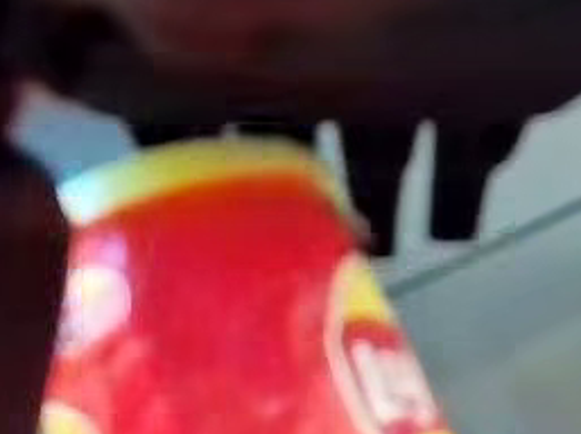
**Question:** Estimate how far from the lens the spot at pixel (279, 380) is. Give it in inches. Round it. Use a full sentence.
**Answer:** Along the camera's viewing axis, the spot at pixel (279, 380) is 4 in out.

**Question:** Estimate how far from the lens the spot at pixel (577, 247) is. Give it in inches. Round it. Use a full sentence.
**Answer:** Along the camera's viewing axis, the spot at pixel (577, 247) is 10 in out.

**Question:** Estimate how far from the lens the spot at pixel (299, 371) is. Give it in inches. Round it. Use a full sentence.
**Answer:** Along the camera's viewing axis, the spot at pixel (299, 371) is 4 in out.

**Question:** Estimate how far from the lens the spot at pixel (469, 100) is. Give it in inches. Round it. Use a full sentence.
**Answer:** Along the camera's viewing axis, the spot at pixel (469, 100) is 3 in out.

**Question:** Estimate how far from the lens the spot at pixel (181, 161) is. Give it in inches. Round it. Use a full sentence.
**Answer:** Along the camera's viewing axis, the spot at pixel (181, 161) is 5 in out.

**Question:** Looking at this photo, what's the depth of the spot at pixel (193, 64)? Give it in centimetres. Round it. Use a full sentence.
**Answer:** The spot at pixel (193, 64) sits 6 cm from the camera.

